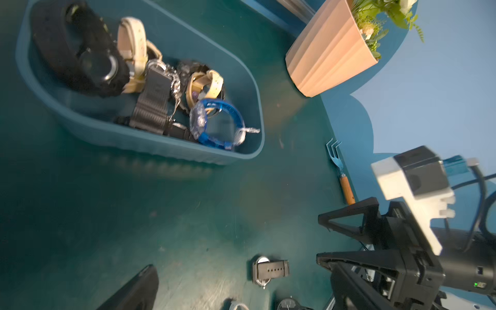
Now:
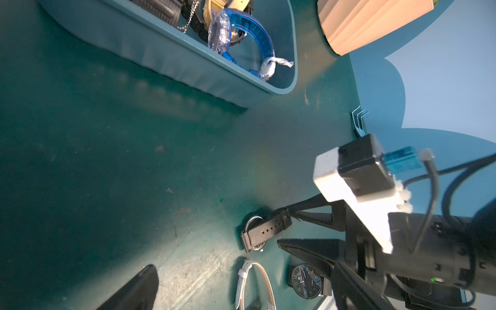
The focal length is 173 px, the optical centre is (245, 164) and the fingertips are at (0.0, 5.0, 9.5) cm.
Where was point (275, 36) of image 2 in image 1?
[245, 106]
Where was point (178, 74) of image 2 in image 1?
[167, 154]
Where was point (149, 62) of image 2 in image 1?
[143, 150]
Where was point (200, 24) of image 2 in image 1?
[183, 109]
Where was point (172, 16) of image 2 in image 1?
[160, 123]
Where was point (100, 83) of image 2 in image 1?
[104, 170]
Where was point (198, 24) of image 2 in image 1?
[182, 109]
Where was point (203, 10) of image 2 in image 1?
[186, 94]
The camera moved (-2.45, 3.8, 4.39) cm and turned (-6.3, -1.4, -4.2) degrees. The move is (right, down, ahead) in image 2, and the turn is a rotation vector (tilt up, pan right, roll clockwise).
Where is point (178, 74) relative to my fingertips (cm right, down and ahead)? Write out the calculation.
Same point in image 1: (167, 154)
Lens distortion: small, but non-square pixels can throw off triangulation
Depth ≈ 16.6 cm
Right of the camera ≈ -6.4 cm
Down from the camera ≈ -8.1 cm
From the fingertips = (right, down, depth) − fingertips = (-6.4, -8.1, 16.6) − (0.0, 5.0, 9.5) = (-6.4, -13.1, 7.1) cm
Between the fingers? no
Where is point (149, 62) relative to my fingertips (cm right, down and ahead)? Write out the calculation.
Same point in image 1: (143, 150)
Lens distortion: small, but non-square pixels can throw off triangulation
Depth ≈ 15.2 cm
Right of the camera ≈ -8.4 cm
Down from the camera ≈ -8.4 cm
From the fingertips = (right, down, depth) − fingertips = (-8.4, -8.4, 15.2) − (0.0, 5.0, 9.5) = (-8.4, -13.4, 5.7) cm
Between the fingers? no
